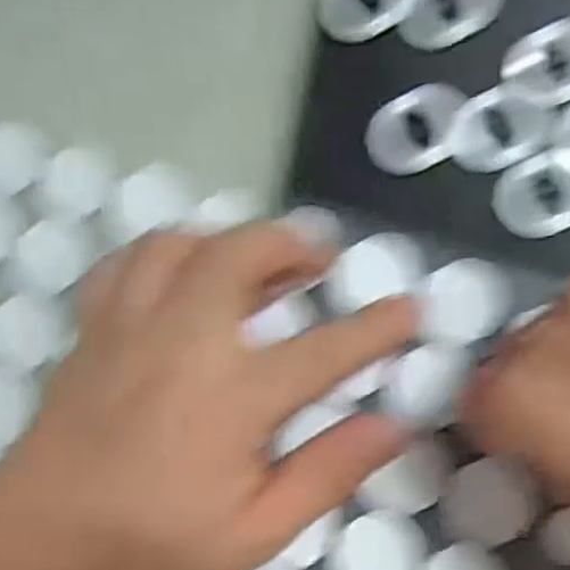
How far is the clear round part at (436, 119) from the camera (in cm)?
27.6
